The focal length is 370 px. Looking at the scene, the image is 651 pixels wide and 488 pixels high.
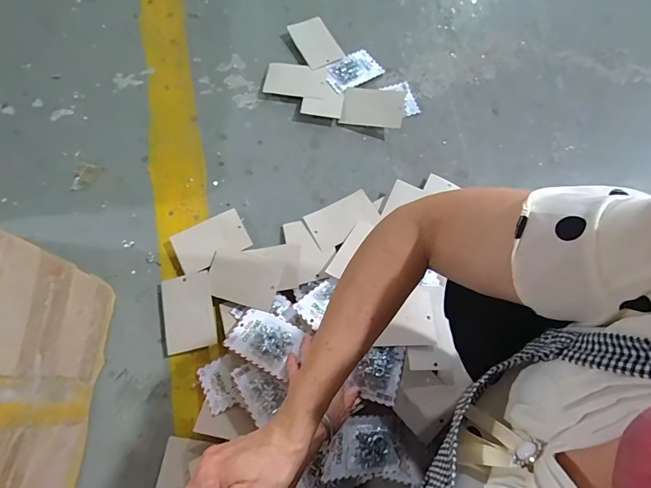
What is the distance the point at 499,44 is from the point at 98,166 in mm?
912

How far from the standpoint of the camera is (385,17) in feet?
2.982

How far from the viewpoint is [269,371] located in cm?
54.5

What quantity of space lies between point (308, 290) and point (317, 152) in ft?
0.993

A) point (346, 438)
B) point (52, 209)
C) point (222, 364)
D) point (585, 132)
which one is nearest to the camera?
point (346, 438)

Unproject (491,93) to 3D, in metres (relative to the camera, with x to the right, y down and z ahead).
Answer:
(0.370, -0.336, 0.820)

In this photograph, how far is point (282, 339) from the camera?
567 millimetres

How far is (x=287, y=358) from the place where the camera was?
54.7cm

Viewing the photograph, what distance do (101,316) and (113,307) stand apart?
0.038m

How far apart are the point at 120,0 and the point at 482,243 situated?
1.009 m

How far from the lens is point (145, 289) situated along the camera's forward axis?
2.121 ft

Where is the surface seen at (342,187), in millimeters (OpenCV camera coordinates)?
(34, -114, 742)

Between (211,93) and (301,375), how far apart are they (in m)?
0.681

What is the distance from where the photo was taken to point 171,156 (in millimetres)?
733

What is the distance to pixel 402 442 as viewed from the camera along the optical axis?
552 mm

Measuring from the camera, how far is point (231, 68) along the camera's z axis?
817mm

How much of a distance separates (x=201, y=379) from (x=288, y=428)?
13.19 inches

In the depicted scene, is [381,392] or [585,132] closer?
[381,392]

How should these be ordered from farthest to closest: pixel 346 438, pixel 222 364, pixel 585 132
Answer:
pixel 585 132, pixel 222 364, pixel 346 438

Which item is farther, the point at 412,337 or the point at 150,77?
the point at 150,77

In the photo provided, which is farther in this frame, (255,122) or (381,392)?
(255,122)

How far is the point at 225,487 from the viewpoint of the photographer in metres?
0.285

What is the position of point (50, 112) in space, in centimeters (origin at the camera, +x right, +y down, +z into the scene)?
(-56.1, -26.7, 75.0)
